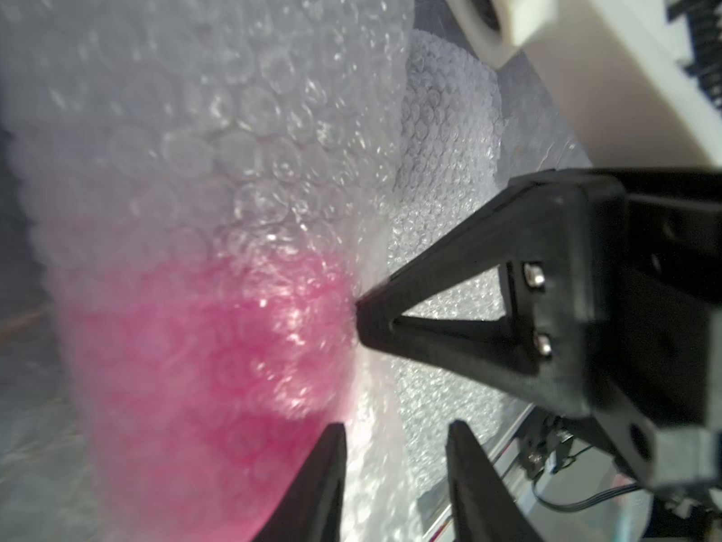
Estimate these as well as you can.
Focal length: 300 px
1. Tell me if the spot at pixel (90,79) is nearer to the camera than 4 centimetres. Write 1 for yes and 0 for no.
0
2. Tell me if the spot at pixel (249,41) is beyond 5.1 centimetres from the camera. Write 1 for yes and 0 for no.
1
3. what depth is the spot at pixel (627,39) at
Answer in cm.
About 6.1 centimetres.
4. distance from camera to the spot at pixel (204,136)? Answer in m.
Its depth is about 0.080 metres.
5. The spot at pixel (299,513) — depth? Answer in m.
About 0.063 metres from the camera.
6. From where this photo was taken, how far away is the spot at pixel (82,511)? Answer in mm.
The camera is 134 millimetres from the spot at pixel (82,511).
